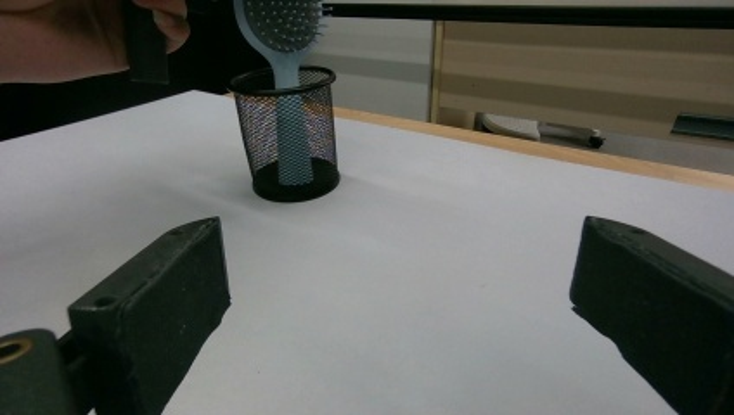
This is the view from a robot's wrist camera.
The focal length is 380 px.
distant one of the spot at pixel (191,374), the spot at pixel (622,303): spot at pixel (191,374)
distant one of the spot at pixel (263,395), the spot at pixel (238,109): spot at pixel (238,109)
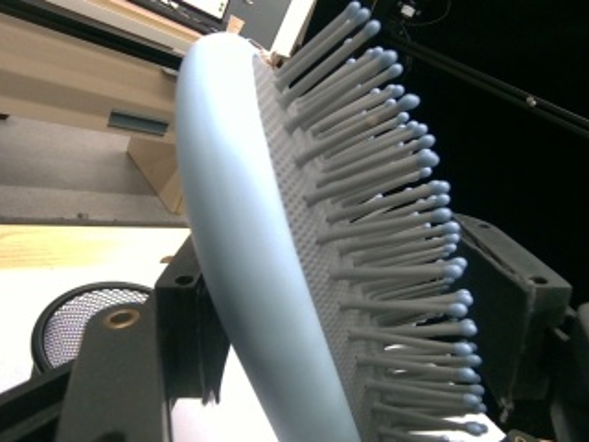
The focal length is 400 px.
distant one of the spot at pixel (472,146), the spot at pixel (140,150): spot at pixel (140,150)
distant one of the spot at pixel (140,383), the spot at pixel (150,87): spot at pixel (150,87)
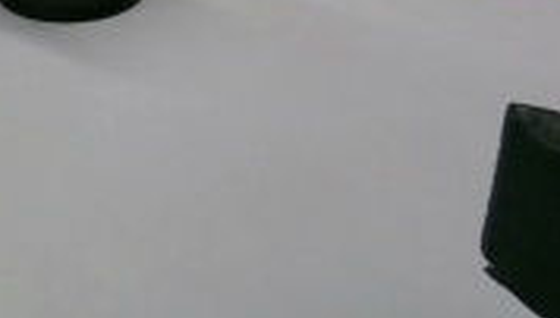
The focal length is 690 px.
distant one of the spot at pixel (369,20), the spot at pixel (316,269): spot at pixel (369,20)
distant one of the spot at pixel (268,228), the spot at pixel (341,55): spot at pixel (341,55)
